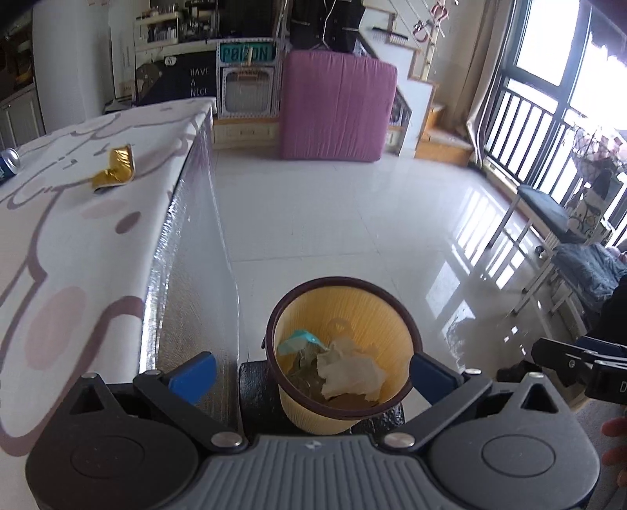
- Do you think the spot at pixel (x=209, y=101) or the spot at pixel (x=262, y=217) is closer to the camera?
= spot at pixel (x=209, y=101)
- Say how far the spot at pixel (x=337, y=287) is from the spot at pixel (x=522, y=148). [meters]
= 2.5
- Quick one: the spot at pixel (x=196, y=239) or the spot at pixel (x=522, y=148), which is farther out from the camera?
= spot at pixel (x=522, y=148)
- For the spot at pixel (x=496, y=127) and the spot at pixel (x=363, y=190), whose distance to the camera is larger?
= spot at pixel (x=496, y=127)
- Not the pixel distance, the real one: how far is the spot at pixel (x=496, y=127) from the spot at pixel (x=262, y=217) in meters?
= 2.3
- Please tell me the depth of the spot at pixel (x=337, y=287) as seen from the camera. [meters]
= 0.5
